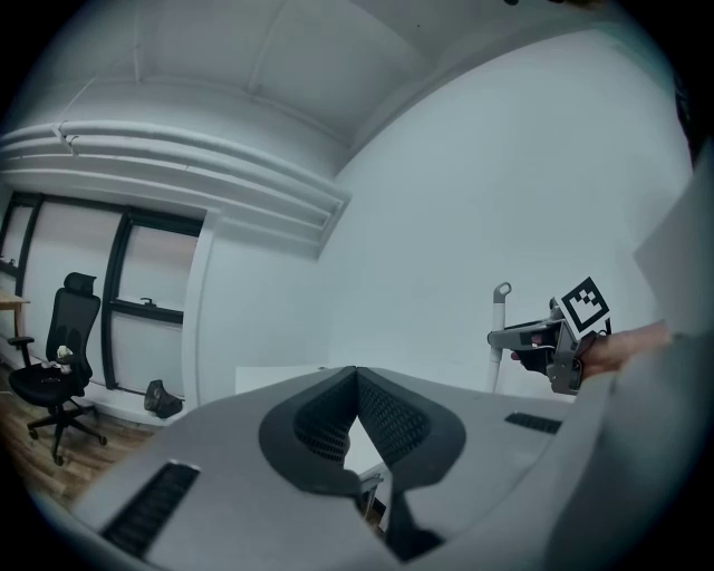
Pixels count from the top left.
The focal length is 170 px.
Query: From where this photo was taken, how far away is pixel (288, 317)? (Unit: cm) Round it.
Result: About 144 centimetres.
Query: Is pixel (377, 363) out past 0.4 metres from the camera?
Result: Yes
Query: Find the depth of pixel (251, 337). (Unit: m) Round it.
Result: The depth is 1.24 metres.
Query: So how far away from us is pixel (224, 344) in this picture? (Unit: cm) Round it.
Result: Around 111 centimetres.
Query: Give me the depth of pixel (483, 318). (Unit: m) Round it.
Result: It's about 0.46 metres away.
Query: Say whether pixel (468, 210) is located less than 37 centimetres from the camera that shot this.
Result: No
